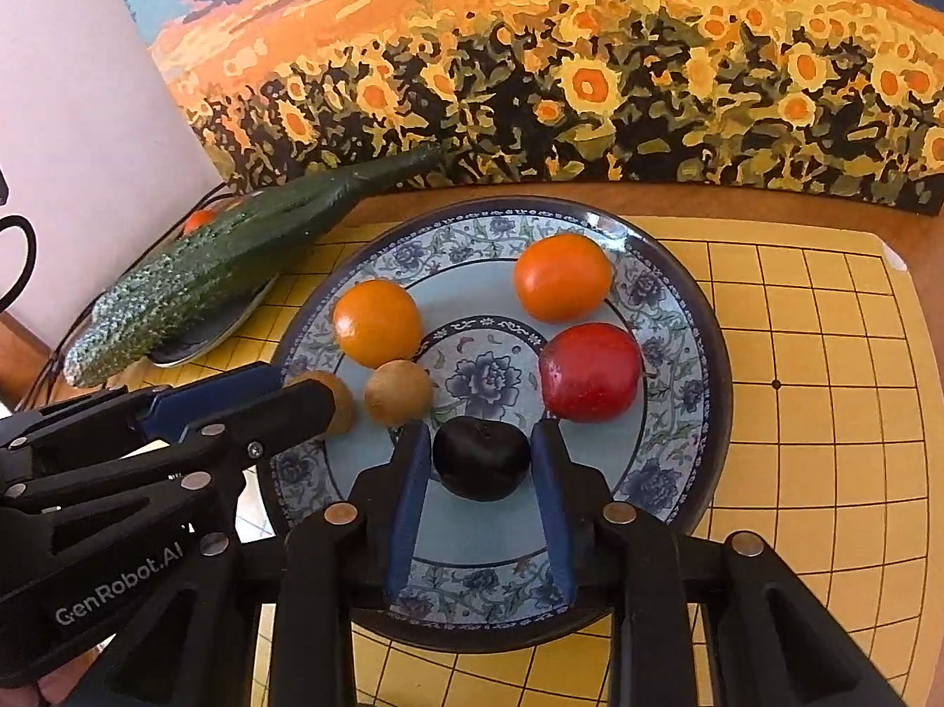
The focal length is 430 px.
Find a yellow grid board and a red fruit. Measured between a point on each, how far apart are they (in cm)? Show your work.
Yellow grid board: at (837, 468), depth: about 10.4 cm
Red fruit: at (593, 364), depth: about 11.9 cm
Gap across the image: about 9.8 cm
Depth gap = 11.9 - 10.4 = 1.5 cm
Distance = sqrt(gap across the image^2 + depth gap^2) = sqrt(9.8^2 + 1.5^2) = 9.9 cm
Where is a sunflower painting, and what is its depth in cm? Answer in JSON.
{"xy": [771, 20], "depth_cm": 11.5}
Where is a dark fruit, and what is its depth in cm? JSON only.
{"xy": [480, 459], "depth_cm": 11.5}
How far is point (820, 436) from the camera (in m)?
0.11
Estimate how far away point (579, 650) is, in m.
0.10
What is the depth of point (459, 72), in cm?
18.1
